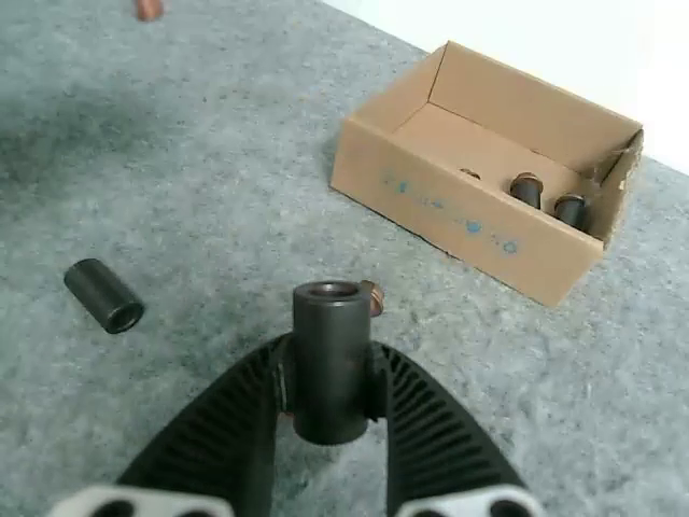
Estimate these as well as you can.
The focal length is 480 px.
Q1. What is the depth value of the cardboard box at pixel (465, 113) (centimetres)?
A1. 38.1

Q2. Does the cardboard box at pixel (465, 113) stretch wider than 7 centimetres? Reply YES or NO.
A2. YES.

